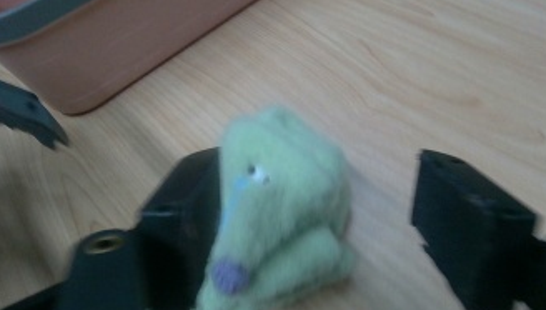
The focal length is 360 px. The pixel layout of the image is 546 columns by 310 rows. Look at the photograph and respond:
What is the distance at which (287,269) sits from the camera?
0.17 meters

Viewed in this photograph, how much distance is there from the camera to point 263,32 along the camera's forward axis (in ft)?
0.99

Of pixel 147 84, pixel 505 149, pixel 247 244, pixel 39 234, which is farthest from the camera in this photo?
pixel 147 84

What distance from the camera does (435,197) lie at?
86 millimetres

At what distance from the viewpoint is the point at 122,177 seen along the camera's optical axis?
0.24 m

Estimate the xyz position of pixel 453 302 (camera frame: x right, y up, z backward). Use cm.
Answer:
(8.4, -6.8, -16.4)

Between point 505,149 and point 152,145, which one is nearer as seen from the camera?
point 505,149

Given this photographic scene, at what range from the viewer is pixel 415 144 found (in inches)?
8.52

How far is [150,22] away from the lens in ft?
0.88

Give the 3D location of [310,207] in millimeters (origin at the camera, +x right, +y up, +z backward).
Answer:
(18, -25, -174)

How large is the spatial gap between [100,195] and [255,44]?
163 millimetres

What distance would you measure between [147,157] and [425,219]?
199mm

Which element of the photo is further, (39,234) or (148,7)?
(148,7)

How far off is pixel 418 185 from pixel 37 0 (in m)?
0.23

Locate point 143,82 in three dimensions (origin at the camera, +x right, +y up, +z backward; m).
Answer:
(-0.102, 0.058, -0.291)

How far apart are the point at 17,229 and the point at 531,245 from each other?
0.27 meters

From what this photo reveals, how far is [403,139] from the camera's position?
0.722ft

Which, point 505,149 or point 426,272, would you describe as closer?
point 426,272

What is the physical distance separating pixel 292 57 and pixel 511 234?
233 millimetres

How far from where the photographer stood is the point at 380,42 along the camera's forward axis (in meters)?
0.27

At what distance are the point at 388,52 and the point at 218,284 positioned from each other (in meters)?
0.20

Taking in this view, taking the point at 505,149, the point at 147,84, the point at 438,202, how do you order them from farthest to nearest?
the point at 147,84 → the point at 505,149 → the point at 438,202

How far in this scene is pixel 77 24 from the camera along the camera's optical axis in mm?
232
